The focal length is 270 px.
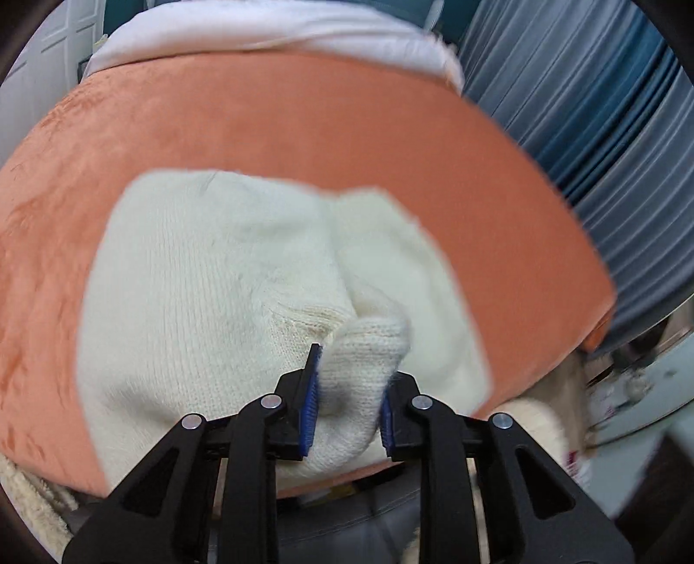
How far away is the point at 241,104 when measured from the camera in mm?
372

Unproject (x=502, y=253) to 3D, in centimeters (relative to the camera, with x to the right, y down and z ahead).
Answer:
(24.5, -4.6, 37.0)

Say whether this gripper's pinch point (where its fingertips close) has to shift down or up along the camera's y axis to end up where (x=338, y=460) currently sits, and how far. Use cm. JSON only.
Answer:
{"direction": "down", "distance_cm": 3.6}

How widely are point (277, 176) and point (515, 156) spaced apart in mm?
912

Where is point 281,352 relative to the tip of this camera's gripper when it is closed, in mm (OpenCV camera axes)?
(-38, 6, 18)

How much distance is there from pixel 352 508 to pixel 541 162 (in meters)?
1.707

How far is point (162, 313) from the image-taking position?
13.4cm

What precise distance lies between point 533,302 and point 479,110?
3.893 feet

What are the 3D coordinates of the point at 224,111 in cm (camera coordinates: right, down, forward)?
(-20.6, -28.7, 34.7)

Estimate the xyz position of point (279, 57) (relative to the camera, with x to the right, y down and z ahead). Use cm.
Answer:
(-20.9, -69.6, 58.9)

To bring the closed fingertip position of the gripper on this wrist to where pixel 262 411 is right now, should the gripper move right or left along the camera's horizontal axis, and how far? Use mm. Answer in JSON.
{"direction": "left", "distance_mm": 26}

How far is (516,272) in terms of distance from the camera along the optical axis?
360 mm

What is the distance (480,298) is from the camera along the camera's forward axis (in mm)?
297

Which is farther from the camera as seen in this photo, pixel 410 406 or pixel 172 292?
pixel 172 292

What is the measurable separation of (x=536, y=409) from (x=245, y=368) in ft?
1.074

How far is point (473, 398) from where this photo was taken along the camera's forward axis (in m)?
0.198

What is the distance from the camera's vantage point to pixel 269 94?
0.419 metres

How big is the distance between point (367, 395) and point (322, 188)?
270mm

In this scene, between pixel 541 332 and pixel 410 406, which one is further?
pixel 541 332

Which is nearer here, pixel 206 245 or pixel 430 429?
pixel 430 429

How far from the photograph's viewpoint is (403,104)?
59.9cm

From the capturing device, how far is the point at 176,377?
121 millimetres

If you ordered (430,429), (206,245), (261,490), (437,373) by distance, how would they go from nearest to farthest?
(261,490) < (430,429) < (206,245) < (437,373)

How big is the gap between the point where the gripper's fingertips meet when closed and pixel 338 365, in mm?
33

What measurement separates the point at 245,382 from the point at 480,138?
0.912m

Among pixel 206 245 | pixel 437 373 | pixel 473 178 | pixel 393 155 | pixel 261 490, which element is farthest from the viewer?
pixel 473 178

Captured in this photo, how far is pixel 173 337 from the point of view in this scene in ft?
0.427
